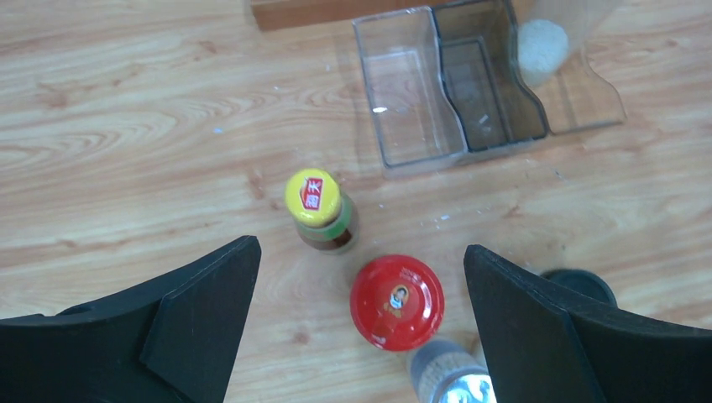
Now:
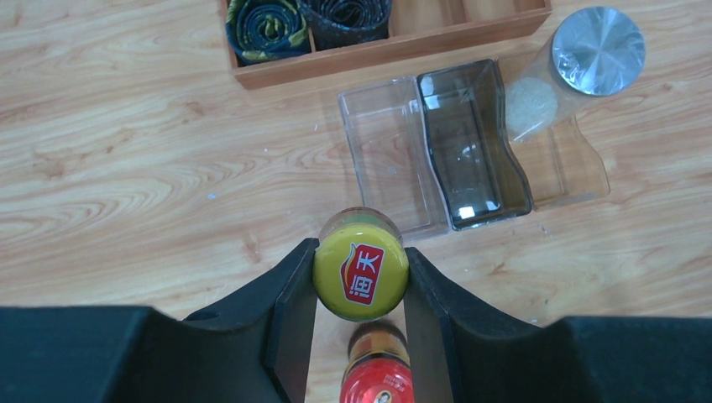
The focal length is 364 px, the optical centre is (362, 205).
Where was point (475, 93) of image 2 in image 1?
[486, 41]
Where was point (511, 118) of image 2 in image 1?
[523, 57]
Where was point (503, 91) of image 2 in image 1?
[516, 28]
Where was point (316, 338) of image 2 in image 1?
[318, 280]
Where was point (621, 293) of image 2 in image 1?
[641, 240]
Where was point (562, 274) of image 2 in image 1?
[579, 219]
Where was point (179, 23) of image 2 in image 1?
out of view
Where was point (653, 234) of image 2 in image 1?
[669, 182]
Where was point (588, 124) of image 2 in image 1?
[597, 74]
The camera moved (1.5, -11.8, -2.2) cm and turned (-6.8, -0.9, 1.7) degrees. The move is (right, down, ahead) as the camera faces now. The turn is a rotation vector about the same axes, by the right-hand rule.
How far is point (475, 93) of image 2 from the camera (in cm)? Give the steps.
Match in image 1: (486, 41)
Lens distortion: small
Corrected for the turn = (486, 41) rotated by (6.8, 0.9, -1.7) degrees = (495, -19)
Shift in y = -19 - 93 = -112 px
Pixels from centre = -19 - 205 = -224 px
Depth = (focal length * move down - pixels from centre * move ahead) / shift = (364 * (-11.8) - (-224) * (-2.2)) / (-112) = (-4295.2 - 492.8) / (-112) = -4788 / (-112) = 42.8 cm
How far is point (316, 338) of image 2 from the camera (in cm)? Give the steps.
Match in image 1: (318, 280)
Lens distortion: small
Corrected for the turn = (318, 280) rotated by (6.8, 0.9, -1.7) degrees = (326, 237)
Shift in y = 237 - 338 = -101 px
Pixels from centre = 237 - 205 = 32 px
Depth = (focal length * move down - pixels from centre * move ahead) / shift = (364 * (-11.8) - 32 * (-2.2)) / (-101) = (-4295.2 - (-70.4)) / (-101) = -4224.8 / (-101) = 41.8 cm
